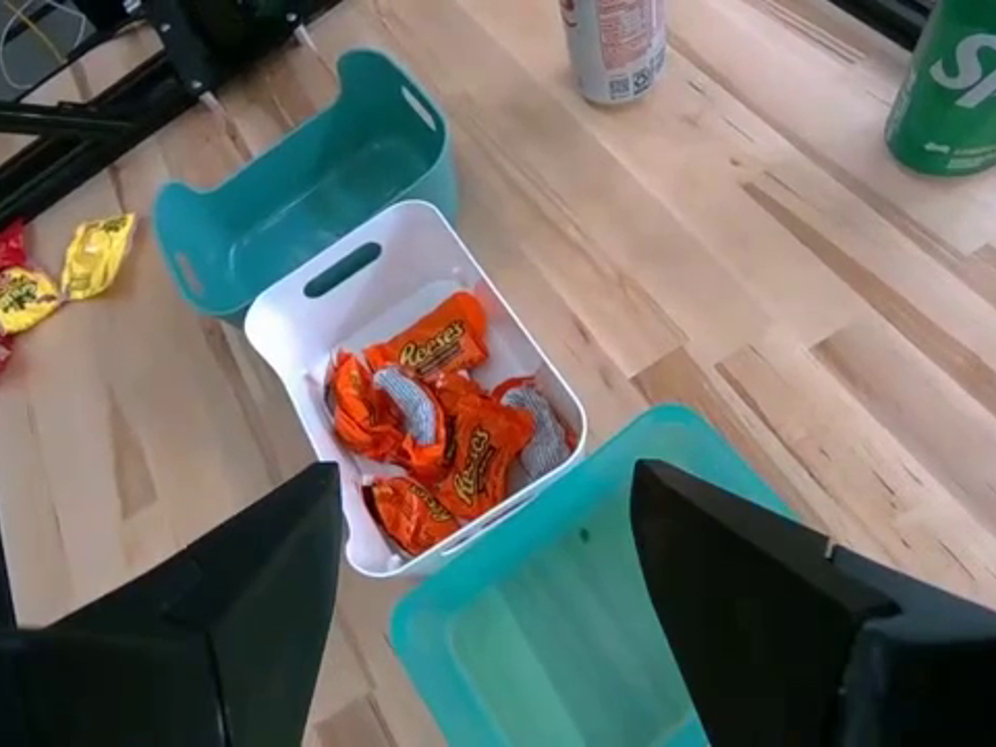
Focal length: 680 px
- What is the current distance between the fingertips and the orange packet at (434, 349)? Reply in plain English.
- From the fingertips, the distance to the orange packet at (434, 349) comes to 0.325 metres.
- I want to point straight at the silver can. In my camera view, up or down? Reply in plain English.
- The gripper, to aim squarely at the silver can, must move in the image up.
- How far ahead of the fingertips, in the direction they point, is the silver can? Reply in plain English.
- The gripper's remaining advance to be level with the silver can is 0.391 metres.
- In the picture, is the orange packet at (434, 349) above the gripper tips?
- Yes.
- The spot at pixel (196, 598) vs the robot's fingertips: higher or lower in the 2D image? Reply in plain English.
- The spot at pixel (196, 598) is lower in the 2D image.
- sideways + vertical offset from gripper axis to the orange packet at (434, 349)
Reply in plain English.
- The sideways and vertical offset from the gripper's axis to the orange packet at (434, 349) is 0.010 metres left and 0.081 metres down.
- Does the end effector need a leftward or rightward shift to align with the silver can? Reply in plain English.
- For alignment with the silver can, the direction of travel is right.
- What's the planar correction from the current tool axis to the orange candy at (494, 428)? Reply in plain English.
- Aligning the claw with the orange candy at (494, 428) in the gripper's frame takes 0.025 metres right and 0.110 metres down.
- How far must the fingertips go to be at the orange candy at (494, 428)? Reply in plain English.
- The straight-line distance between the gripper tips and the orange candy at (494, 428) is 0.282 metres.
